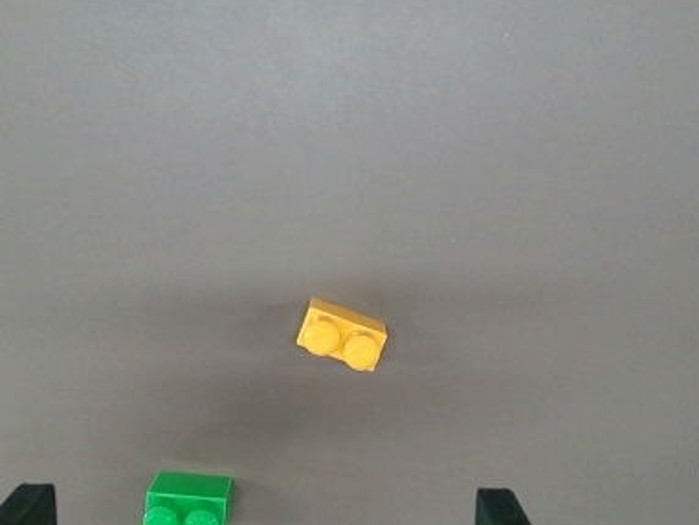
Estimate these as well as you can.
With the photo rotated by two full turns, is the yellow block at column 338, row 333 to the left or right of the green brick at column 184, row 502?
right

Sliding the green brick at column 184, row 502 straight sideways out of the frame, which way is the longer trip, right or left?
right

